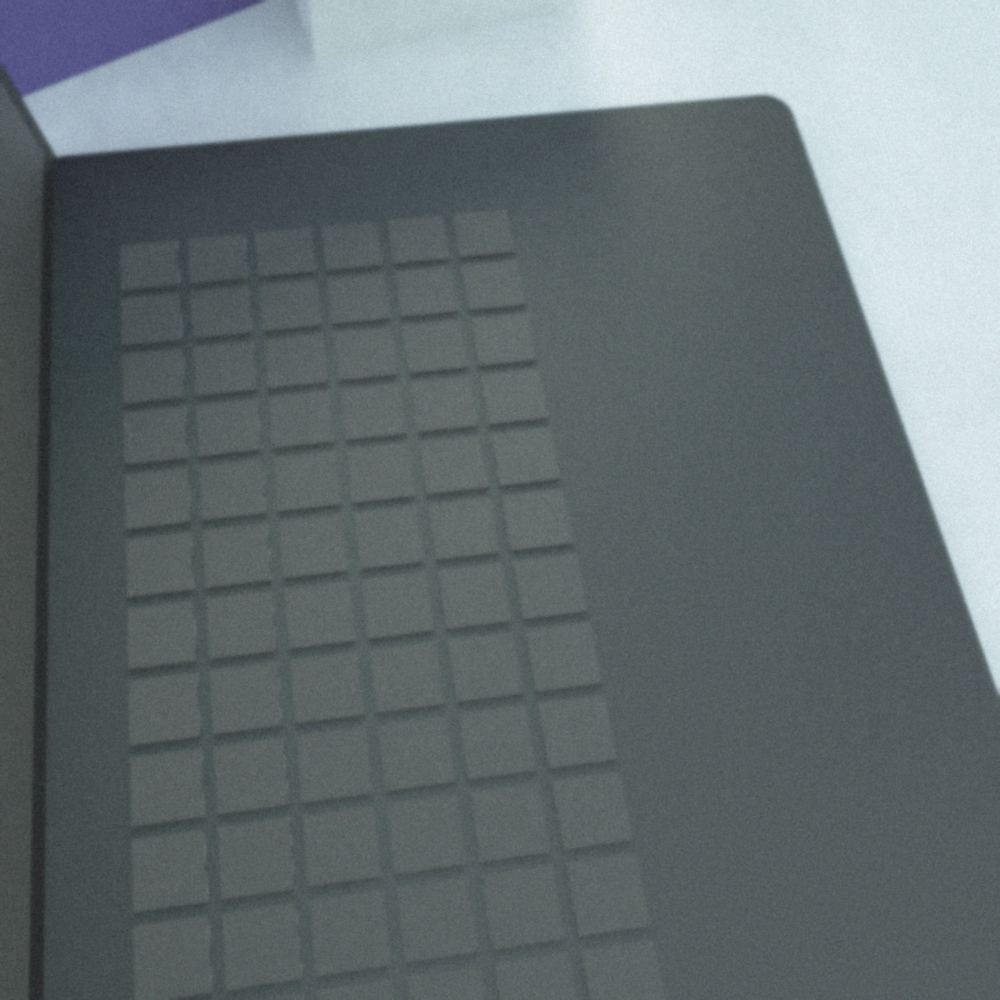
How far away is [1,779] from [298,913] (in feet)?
0.227

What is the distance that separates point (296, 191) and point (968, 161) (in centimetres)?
21.1

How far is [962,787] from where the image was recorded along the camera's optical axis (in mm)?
311

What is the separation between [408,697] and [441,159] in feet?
0.562

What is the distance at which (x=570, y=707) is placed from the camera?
0.316 m

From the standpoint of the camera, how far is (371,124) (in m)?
0.423

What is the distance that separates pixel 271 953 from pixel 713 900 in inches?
3.83

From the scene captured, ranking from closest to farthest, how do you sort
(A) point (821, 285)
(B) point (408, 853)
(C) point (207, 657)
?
(B) point (408, 853) < (C) point (207, 657) < (A) point (821, 285)

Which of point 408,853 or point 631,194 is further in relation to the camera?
point 631,194

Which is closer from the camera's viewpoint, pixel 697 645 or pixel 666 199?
pixel 697 645

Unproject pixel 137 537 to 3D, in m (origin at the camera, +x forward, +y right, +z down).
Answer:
(0.336, -0.091, 0.009)

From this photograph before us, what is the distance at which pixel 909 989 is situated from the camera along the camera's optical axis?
289mm

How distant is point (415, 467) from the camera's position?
1.143 ft

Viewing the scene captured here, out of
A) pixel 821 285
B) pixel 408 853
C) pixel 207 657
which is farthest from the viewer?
pixel 821 285

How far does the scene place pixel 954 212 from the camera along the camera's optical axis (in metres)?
0.414

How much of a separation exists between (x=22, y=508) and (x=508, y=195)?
0.166 metres

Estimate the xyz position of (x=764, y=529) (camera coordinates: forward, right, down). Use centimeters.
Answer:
(34.3, 6.8, 0.8)

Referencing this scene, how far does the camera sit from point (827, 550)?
340 mm

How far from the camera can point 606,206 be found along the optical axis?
1.294ft

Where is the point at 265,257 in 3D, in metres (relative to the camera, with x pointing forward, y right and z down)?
(0.379, -0.067, -0.069)

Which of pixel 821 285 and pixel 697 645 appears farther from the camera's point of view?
pixel 821 285

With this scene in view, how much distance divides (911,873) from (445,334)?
18.1 centimetres

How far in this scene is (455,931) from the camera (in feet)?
0.953
